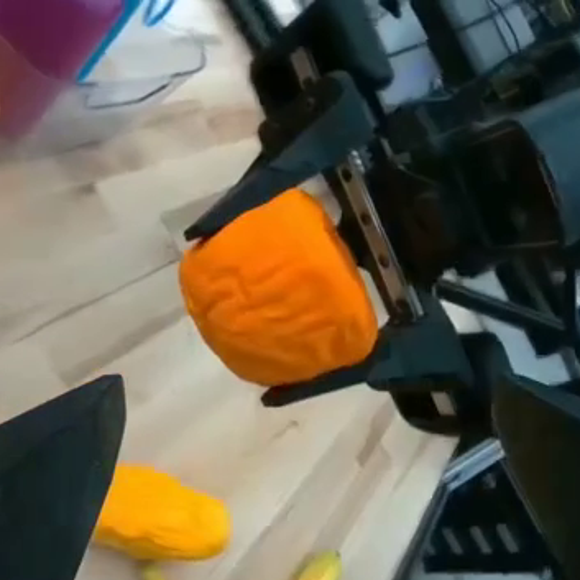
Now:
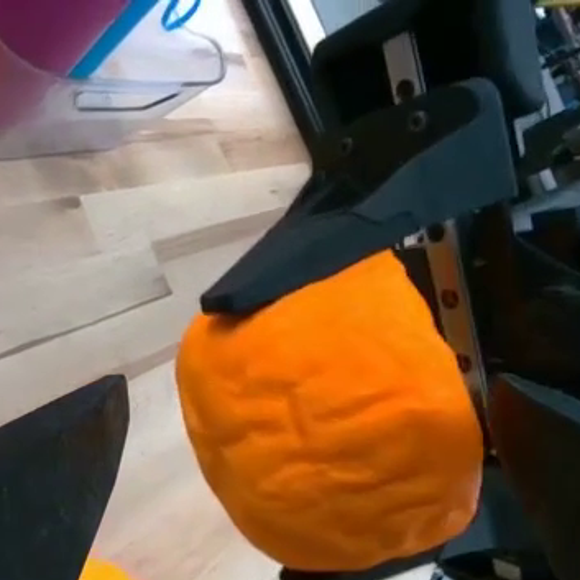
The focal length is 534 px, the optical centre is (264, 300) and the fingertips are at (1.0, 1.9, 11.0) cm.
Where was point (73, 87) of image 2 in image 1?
[83, 90]
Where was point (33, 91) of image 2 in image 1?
[51, 98]
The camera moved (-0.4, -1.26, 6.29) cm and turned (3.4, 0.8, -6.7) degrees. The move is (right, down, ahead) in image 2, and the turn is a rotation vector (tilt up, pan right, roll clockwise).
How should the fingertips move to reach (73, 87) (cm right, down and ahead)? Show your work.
Match in image 1: (83, 90)
Lens distortion: small
Corrected for the turn = (83, 90) rotated by (-3.4, -0.8, 6.7) degrees = (102, 105)
Disparity in x = 102 - 73 = 29 px
Pixels from centre = 102 - 264 = -162 px
Depth = (focal length * move right - pixels from centre * move ahead) / disparity = (534 * (-0.4) - (-162) * 6.29) / 29 = (-213.6 - (-1018.98)) / 29 = 805.38 / 29 = 27.8 cm
Right of the camera = (x - centre x) * depth / focal length = (73 - 264) * 27.8 / 534 = -9.9 cm
Down from the camera = (y - centre y) * depth / focal length = (87 - 300) * 27.8 / 534 = -11.1 cm
From the fingertips = (right, down, depth) - fingertips = (-9.9, -11.1, 27.8) - (1.0, 1.9, 11.0) = (-10.9, -13.0, 16.8) cm
Would the fingertips close on that exact spot? no
